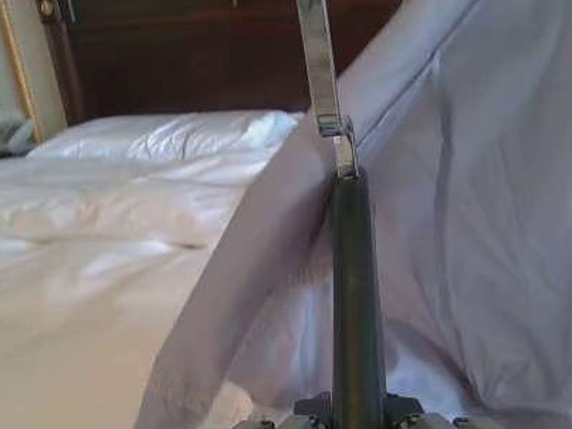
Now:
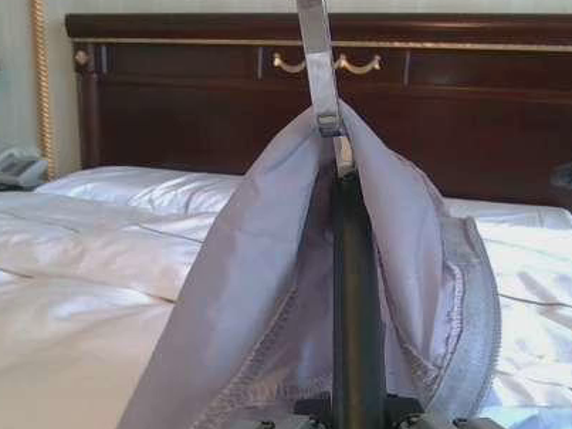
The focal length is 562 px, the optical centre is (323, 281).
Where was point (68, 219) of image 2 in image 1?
[72, 179]
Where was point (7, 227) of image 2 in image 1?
[15, 196]
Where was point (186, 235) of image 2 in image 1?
[193, 179]
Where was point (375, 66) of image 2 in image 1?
out of view
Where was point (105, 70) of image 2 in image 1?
[74, 18]
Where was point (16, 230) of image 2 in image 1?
[24, 198]
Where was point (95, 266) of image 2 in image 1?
[111, 222]
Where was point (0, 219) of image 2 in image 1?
[5, 189]
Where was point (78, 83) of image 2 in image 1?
[48, 35]
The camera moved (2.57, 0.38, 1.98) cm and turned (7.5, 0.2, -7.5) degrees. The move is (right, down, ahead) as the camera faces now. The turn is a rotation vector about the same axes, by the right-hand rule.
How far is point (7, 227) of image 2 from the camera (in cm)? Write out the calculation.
Match in image 1: (15, 196)
Lens distortion: small
Corrected for the turn = (15, 196) rotated by (-7.5, -0.2, 7.5) degrees = (26, 231)
Parallax in x = 26 - 7 = 19 px
Pixels from centre = 26 - 323 = -297 px
Depth = (focal length * move right - pixels from centre * move ahead) / parallax = (562 * 2.57 - (-297) * 1.98) / 19 = (1444.34 - (-588.06)) / 19 = 2032.4 / 19 = 107.0 cm
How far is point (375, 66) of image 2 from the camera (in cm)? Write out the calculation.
Match in image 1: out of view, so can't triangulate
Depth ~ 170.8 cm
